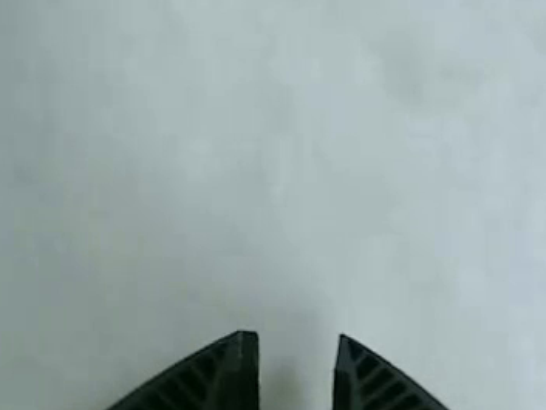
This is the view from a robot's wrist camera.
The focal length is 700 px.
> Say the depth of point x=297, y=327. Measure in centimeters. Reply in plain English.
From where the picture was taken, point x=297, y=327 is about 14.6 cm away.
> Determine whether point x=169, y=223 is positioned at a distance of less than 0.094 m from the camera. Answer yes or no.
No
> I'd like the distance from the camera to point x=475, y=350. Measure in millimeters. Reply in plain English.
Point x=475, y=350 appears at a camera distance of 142 mm.
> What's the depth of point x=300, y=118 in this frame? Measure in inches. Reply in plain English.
The distance from the camera to point x=300, y=118 is 6.0 in.
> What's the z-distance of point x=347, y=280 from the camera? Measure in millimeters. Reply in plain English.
Relative to the camera, point x=347, y=280 sits at a depth of 146 mm.
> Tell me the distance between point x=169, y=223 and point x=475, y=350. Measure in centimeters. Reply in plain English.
The 3D distance between point x=169, y=223 and point x=475, y=350 comes to 7.0 cm.
